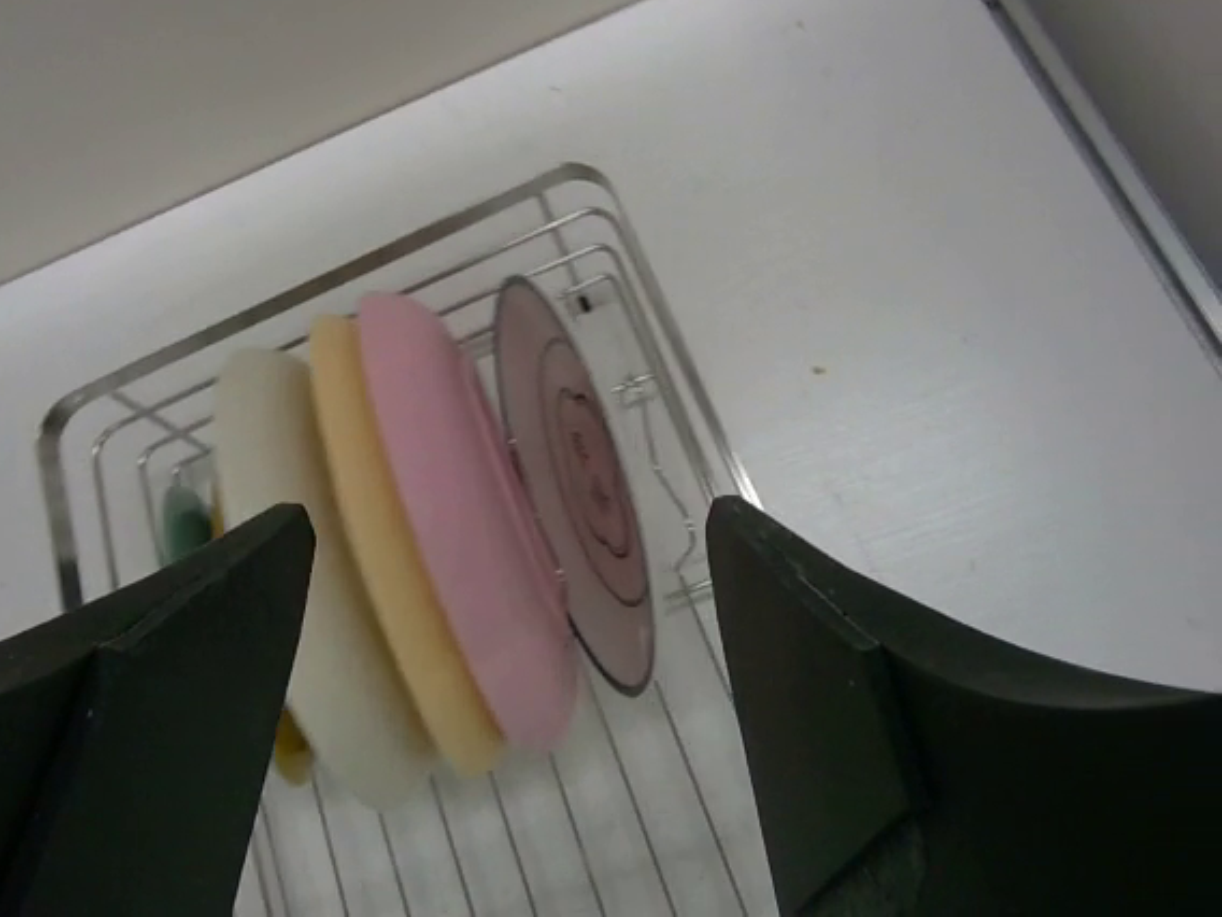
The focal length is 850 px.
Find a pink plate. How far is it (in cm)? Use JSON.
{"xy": [487, 560], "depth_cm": 27.0}
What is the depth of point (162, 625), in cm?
9.2
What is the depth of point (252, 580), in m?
0.12
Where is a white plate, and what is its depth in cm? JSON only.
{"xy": [349, 702], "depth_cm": 27.4}
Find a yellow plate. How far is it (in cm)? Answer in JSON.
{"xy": [407, 605], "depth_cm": 26.0}
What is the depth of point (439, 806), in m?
0.43
